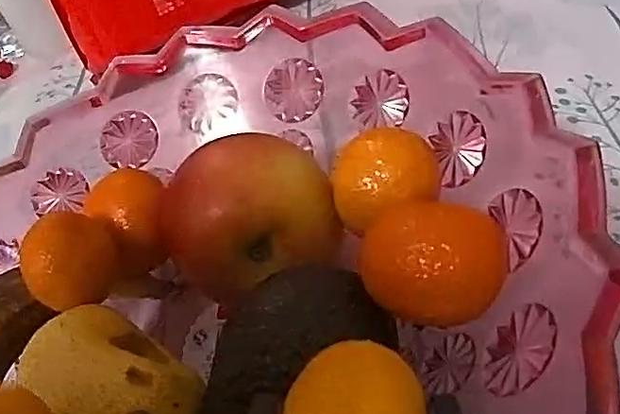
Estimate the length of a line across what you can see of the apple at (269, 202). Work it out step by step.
True size ≈ 6.5 cm
Edges: (166, 242), (327, 180)
Size in pixels = √((327 − 166)² + (242 − 180)²) = 173 px
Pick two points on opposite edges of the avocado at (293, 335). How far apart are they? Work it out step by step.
True size ≈ 5.9 cm
Edges: (205, 391), (365, 291)
Size in pixels = √((365 − 205)² + (391 − 291)²) = 189 px
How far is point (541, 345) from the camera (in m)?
0.15
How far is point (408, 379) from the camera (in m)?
0.11
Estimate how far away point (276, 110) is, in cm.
25.6
